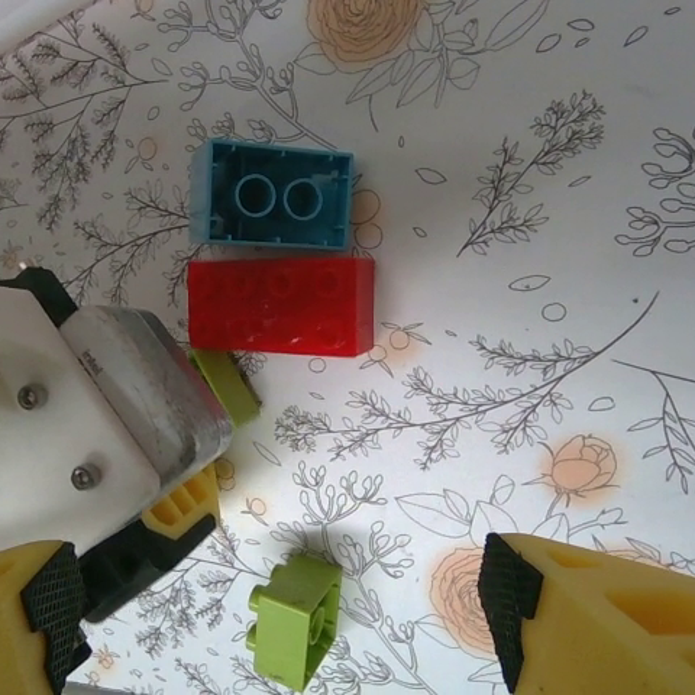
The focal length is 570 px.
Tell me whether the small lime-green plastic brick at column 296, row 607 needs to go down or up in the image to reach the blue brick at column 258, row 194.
Up
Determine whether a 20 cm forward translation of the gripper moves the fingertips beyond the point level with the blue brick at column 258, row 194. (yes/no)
Yes
